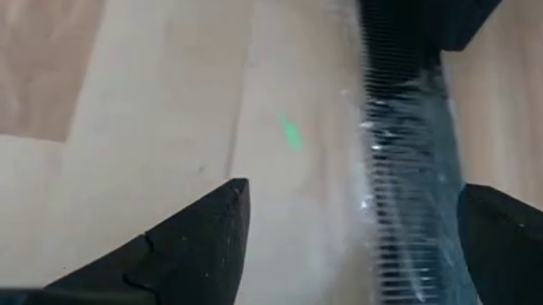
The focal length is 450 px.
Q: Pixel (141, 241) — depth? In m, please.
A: Estimated at 0.076 meters.
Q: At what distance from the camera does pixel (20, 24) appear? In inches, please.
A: Pixel (20, 24) sits about 5.2 inches away.
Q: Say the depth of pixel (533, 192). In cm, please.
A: That's 14.0 centimeters.
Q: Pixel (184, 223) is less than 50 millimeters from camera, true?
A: no
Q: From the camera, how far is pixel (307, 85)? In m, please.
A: About 0.139 meters from the camera.
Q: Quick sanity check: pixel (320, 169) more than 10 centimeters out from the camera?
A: yes
